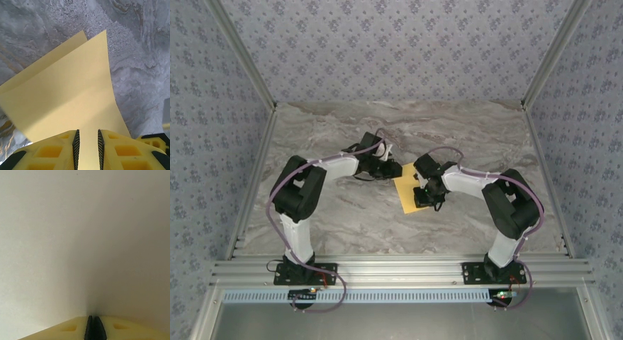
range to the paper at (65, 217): 3 inches
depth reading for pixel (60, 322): 4 inches
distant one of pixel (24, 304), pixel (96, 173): pixel (24, 304)
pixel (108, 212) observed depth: 3 inches
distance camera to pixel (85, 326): 3 inches
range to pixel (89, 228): 3 inches
